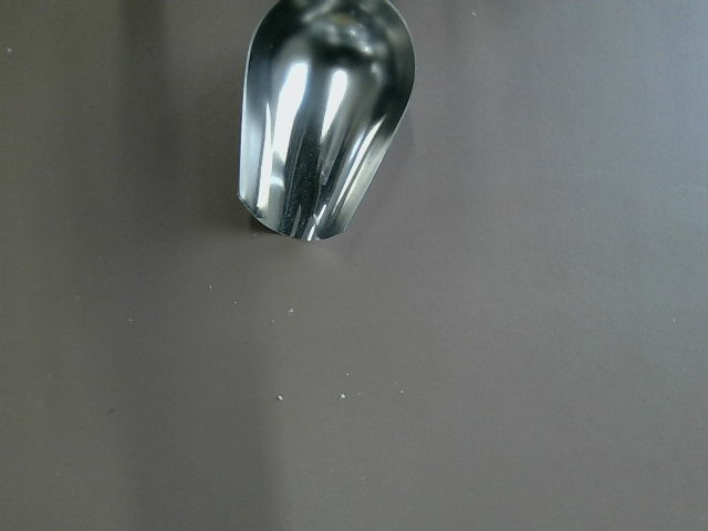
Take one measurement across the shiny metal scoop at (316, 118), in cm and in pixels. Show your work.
Actual size ≈ 9.3 cm
Edge pixels: (242, 114), (398, 123)
Apparent size = sqrt((398 - 242)^2 + (123 - 114)^2) = 156 px
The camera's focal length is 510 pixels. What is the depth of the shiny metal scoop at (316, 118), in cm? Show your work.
Depth = focal length * actual size / apparent size = 510 * 9.3 / 156 = 30.4 cm
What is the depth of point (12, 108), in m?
0.325
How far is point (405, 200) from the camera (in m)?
0.330
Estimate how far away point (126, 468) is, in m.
0.320
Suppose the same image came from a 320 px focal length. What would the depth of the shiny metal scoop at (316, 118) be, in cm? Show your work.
Depth = focal length * actual size / apparent size = 320 * 9.3 / 156 = 19.1 cm
